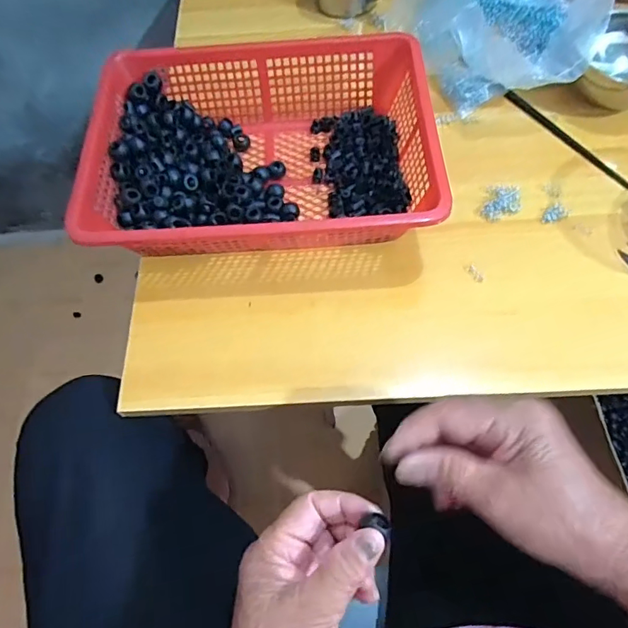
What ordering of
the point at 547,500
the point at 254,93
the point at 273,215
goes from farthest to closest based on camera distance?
the point at 254,93
the point at 273,215
the point at 547,500

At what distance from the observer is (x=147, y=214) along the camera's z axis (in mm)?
417

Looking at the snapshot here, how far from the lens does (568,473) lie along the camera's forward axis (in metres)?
0.250

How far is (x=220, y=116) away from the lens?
0.509 meters

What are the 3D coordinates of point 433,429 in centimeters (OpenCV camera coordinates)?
(6.9, 6.7, 28.4)

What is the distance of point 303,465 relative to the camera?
2.768 ft

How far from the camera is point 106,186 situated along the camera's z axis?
425mm

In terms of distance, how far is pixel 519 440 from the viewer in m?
0.254

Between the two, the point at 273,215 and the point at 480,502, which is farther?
the point at 273,215

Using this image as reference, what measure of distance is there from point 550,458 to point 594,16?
0.410 m

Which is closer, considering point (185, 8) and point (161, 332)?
point (161, 332)

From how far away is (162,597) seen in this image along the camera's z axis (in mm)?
355

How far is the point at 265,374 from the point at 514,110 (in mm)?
379

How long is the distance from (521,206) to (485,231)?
4.6 centimetres

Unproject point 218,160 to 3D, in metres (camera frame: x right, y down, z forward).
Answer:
(-0.092, -0.147, 0.468)

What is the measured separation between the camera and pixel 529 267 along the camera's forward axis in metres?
0.431

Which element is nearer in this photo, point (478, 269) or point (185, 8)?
point (478, 269)

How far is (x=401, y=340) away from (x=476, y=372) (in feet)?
0.227

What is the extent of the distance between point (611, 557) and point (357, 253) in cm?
28.7

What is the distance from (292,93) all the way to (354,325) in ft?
0.842

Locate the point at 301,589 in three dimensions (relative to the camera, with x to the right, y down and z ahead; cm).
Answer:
(-0.7, 14.4, 25.5)

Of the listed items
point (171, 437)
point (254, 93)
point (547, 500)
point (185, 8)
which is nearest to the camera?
point (547, 500)

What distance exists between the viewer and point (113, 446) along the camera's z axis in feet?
1.228
